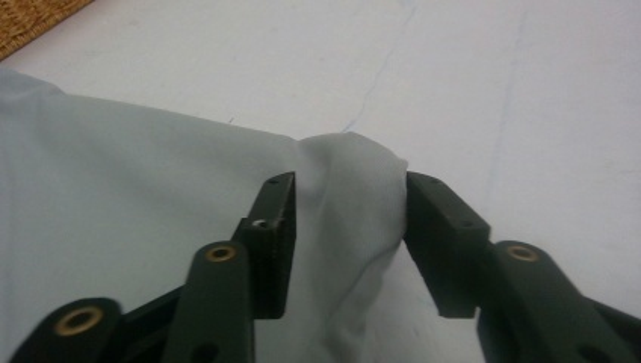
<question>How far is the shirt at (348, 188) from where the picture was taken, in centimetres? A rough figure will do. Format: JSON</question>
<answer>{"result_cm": 10}</answer>
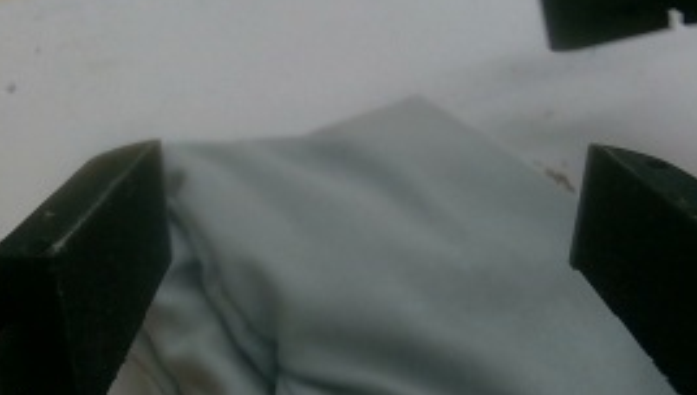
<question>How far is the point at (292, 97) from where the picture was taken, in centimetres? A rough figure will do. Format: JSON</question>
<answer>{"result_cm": 28}</answer>
